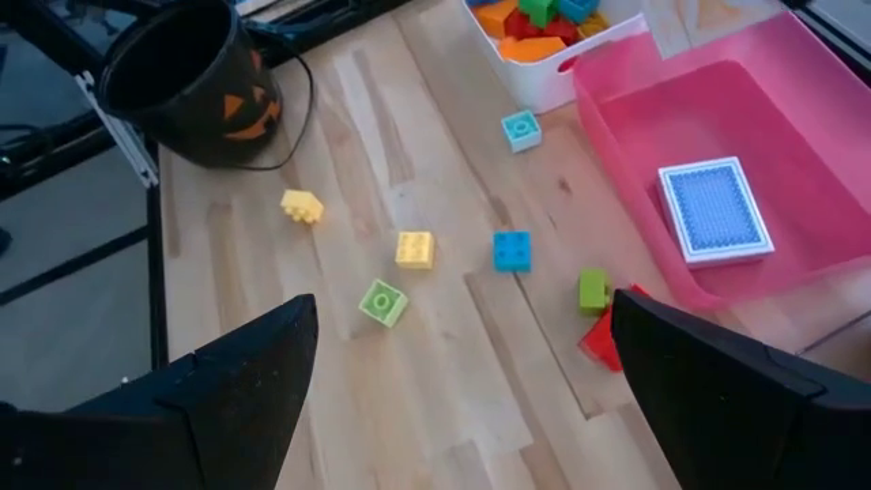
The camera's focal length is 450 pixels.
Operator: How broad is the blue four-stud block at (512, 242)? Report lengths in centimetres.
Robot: 3.2 centimetres
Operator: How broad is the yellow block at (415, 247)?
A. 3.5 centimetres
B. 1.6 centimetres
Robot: A.
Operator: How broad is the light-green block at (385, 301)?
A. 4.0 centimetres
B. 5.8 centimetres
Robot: A.
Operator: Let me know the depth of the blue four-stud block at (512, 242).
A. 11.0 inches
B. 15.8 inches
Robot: B.
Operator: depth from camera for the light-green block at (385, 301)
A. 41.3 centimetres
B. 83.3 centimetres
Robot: A.
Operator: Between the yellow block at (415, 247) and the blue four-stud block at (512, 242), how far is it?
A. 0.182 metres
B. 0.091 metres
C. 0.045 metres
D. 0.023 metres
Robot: B.
